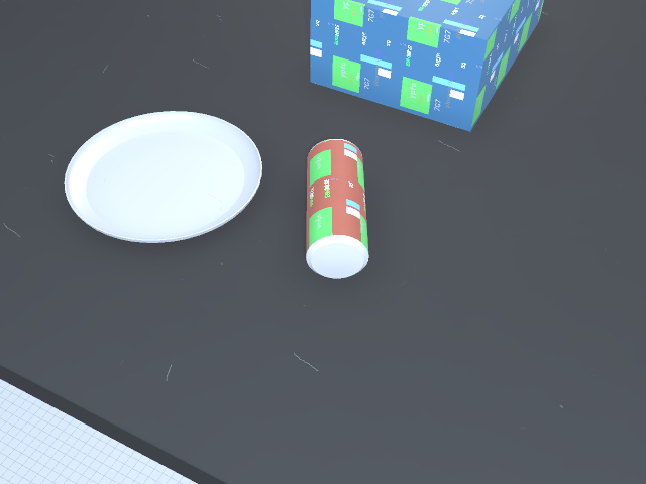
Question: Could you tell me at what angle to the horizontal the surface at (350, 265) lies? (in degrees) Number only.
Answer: 90

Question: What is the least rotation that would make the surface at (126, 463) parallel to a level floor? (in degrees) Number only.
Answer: 0

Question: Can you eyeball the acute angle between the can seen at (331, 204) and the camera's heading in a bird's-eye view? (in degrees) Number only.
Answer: 1

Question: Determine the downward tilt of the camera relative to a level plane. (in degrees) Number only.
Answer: 46

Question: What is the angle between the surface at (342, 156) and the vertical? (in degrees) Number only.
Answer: 77

